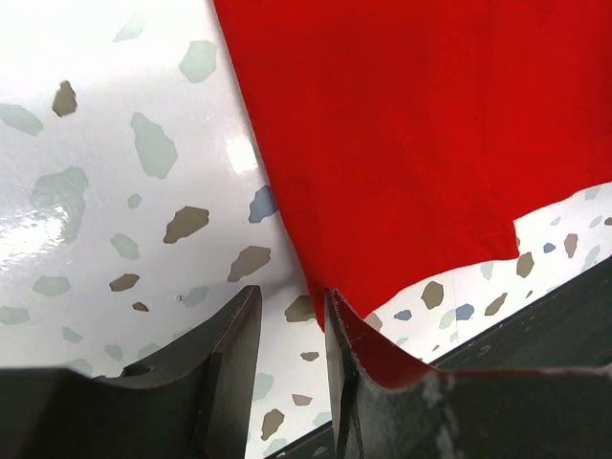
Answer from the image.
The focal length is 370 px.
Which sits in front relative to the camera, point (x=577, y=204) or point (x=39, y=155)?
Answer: Point (x=39, y=155).
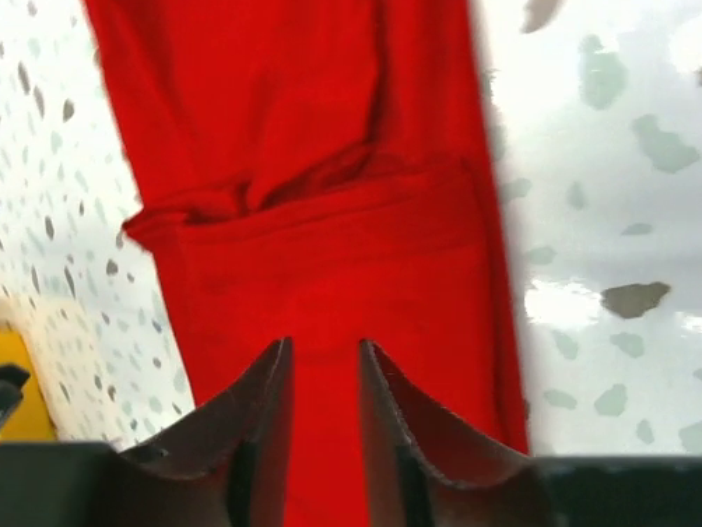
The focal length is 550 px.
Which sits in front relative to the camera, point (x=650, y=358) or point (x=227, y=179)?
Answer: Point (x=650, y=358).
